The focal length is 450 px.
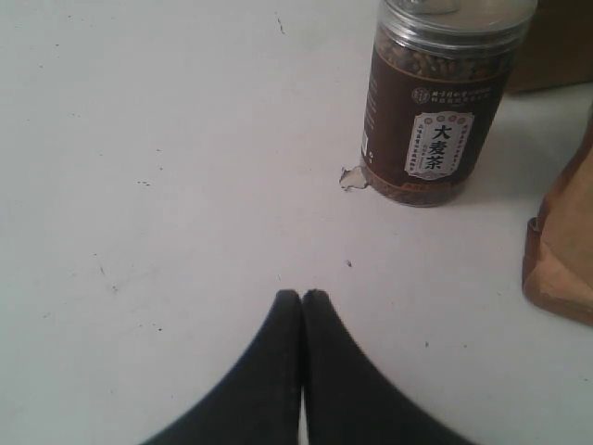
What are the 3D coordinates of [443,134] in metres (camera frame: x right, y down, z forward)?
(0.080, -0.036, 0.248)

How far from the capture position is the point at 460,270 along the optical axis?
0.26m

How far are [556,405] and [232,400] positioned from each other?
0.20 m

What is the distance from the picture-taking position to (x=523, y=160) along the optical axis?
323mm

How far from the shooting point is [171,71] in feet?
1.33

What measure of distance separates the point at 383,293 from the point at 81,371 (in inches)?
6.24

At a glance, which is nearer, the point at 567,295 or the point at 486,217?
the point at 567,295

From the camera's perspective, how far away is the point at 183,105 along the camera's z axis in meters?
0.37

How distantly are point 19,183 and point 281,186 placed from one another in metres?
0.18

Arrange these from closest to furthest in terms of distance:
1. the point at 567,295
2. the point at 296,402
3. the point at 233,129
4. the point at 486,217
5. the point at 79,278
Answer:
the point at 296,402
the point at 567,295
the point at 79,278
the point at 486,217
the point at 233,129

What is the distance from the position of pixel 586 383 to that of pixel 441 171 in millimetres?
127

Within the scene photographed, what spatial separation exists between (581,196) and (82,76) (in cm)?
38.3

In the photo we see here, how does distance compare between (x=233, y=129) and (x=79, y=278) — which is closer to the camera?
(x=79, y=278)

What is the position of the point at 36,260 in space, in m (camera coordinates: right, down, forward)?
(-0.151, 0.034, 0.269)

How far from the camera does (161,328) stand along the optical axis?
23.9 cm

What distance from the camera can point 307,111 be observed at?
0.36 meters

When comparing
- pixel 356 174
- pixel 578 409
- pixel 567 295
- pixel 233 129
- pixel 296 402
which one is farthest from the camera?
pixel 233 129

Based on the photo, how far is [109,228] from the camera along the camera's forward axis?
0.28 metres

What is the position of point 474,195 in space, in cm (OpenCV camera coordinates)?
(11.8, -0.4, 30.1)

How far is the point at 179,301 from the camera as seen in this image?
0.25 meters

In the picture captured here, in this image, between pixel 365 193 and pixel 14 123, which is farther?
pixel 14 123

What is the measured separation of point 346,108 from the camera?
366 millimetres

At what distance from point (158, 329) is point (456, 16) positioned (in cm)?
21.4
